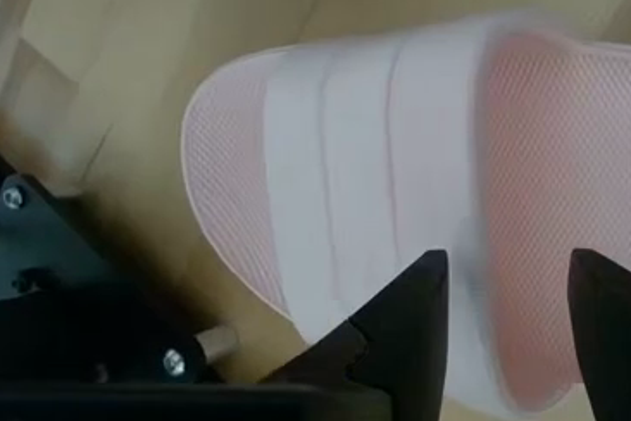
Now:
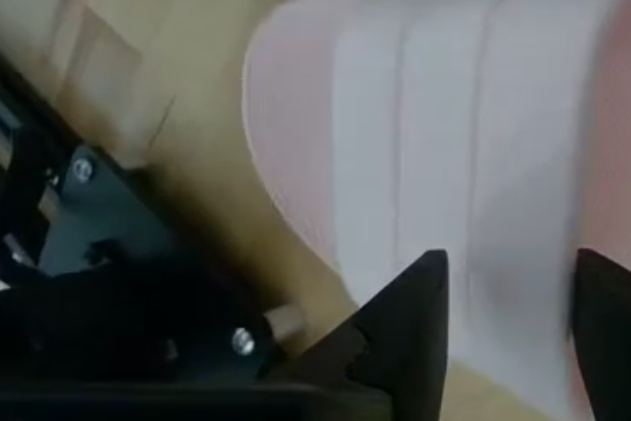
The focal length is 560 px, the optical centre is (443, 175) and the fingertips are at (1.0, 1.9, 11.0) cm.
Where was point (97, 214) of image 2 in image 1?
[27, 243]
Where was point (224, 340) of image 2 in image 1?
[156, 362]
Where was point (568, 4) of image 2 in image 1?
[456, 47]
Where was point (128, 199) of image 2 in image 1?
[60, 227]
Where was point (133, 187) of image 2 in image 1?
[66, 215]
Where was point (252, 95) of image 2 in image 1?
[191, 148]
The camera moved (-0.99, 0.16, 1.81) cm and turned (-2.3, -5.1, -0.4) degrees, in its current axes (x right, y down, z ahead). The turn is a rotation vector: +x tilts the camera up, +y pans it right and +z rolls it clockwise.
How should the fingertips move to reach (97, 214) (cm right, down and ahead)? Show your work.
In image 1: (27, 243)
Lens distortion: small
Without the rotation = (27, 243) rotated by (2.3, 5.1, 0.4) degrees = (101, 214)
Parallax in x = 101 - 97 = 4 px, too small to triangulate
Depth by eye: about 21.9 cm
Right of the camera: about -13.7 cm
Down from the camera: about 1.6 cm
Offset = (right, down, depth) - fingertips = (-13.7, 1.6, 21.9) - (1.0, 1.9, 11.0) = (-14.7, -0.3, 10.9) cm
Is that point where the fingertips would close? no
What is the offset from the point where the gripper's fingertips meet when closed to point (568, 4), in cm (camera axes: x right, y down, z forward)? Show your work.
In image 1: (456, 47)
Lens distortion: small
Without the rotation = (456, 47) rotated by (2.3, 5.1, 0.4) degrees = (507, 23)
Parallax in x = 507 - 568 = -61 px
Pixels from centre = 507 - 443 = 64 px
Depth = (focal length * move right - pixels from centre * move ahead) / parallax = (560 * (-0.99) - 64 * 1.81) / (-61) = (-554.4 - 115.84) / (-61) = -670.24 / (-61) = 11.0 cm
Right of the camera = (x - centre x) * depth / focal length = (568 - 443) * 11.0 / 560 = 2.5 cm
Down from the camera = (y - centre y) * depth / focal length = (4 - 175) * 11.0 / 560 = -3.4 cm
Offset = (right, down, depth) - fingertips = (2.5, -3.4, 11.0) - (1.0, 1.9, 11.0) = (1.5, -5.3, 0.0) cm
Is that point where the fingertips would close? no
